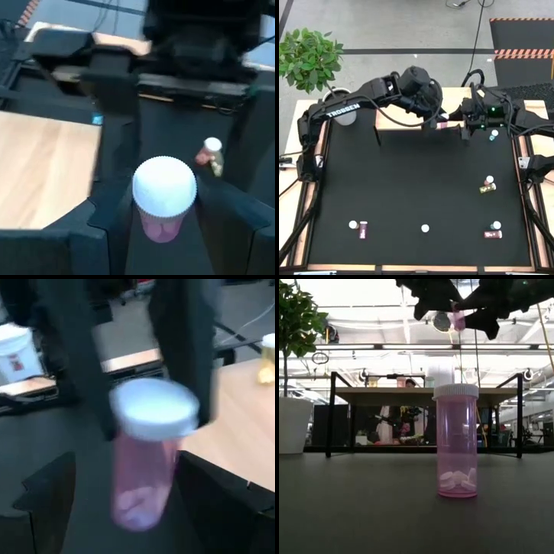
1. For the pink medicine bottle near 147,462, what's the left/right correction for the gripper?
5 mm to the right
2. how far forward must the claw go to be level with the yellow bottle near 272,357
roughly 216 mm
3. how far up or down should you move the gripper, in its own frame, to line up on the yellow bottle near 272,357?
19 mm up
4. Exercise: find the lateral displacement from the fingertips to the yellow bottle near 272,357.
201 mm to the right
